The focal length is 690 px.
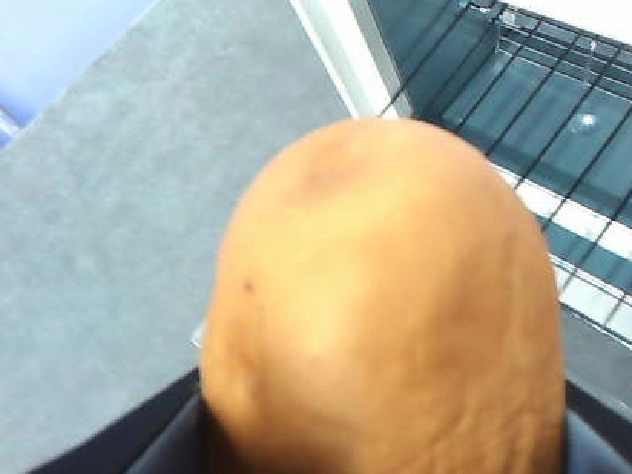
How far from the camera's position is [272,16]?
20.73 inches

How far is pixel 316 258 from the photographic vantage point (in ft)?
0.30

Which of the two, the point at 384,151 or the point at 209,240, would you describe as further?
the point at 209,240

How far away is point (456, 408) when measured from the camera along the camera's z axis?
3.43 inches

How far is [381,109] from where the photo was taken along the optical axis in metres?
0.38

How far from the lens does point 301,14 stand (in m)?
0.33

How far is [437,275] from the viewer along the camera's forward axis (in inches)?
3.44

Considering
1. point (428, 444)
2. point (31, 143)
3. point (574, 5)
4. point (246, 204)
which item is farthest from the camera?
point (31, 143)

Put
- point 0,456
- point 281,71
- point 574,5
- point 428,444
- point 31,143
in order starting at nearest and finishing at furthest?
point 428,444, point 574,5, point 0,456, point 281,71, point 31,143

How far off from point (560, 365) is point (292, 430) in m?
0.04

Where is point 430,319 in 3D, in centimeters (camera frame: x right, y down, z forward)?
(1.4, 1.1, 8.6)

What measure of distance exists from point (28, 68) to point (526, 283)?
51.58 inches

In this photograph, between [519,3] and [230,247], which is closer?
[230,247]

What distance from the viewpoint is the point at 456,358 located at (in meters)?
0.09

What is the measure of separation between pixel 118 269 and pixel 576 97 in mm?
306

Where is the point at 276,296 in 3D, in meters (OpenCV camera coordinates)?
(-0.005, 0.008, 0.092)

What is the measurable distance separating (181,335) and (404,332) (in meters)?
0.36

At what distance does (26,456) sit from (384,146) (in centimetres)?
40.5

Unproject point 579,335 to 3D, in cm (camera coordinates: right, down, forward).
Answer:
(13.5, 5.0, 34.3)

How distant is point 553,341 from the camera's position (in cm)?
9.9

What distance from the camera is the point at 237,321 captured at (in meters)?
0.10

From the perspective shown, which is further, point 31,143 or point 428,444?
point 31,143
